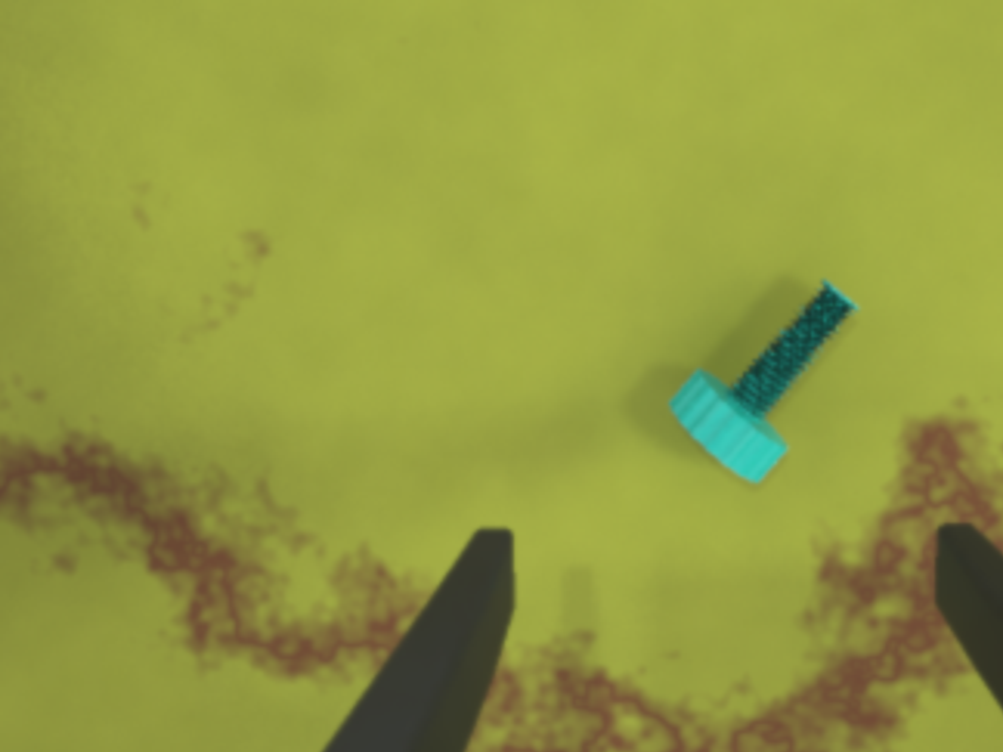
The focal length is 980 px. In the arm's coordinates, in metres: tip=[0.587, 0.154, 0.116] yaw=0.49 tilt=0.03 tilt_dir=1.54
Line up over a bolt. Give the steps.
Bolt: pixel (759, 388)
Spot straight below the gripper: (697, 430)
Gap right in the picture: about 0.015 m
Gap up in the picture: about 0.008 m
Picture right, in the arm's axes = (cos(yaw), sin(yaw)) = (cos(0.49), sin(0.49)) = (0.882, 0.471)
Picture up, in the arm's axes = (-sin(yaw), cos(yaw)) = (-0.471, 0.882)
Move = gap right * picture right + gap up * picture up = 0.015 * (0.882, 0.471) + 0.008 * (-0.471, 0.882) = (0.009, 0.014) m
Target = tip + move = (0.587, 0.154) + (0.009, 0.014) = (0.596, 0.168) m
Distance to move = sqrt(0.009^2 + 0.014^2) = 0.017 m
Already lined up (within 0.02 m)? 0.017 < 0.02, so yes
